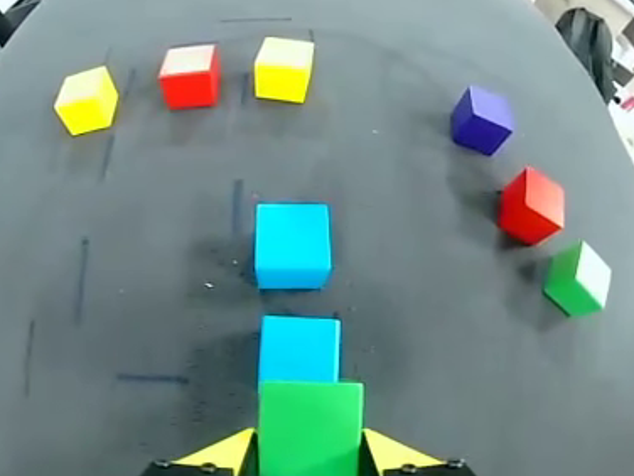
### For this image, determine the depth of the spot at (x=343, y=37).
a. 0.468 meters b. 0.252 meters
b. 0.252 meters

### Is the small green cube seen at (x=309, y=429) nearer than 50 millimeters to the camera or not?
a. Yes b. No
b. No

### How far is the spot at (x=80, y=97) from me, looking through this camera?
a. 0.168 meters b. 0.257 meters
a. 0.168 meters

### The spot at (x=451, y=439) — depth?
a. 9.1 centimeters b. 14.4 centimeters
b. 14.4 centimeters

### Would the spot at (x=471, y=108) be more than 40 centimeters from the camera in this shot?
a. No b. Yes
a. No

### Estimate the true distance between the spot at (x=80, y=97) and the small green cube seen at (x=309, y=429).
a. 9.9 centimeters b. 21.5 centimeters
b. 21.5 centimeters

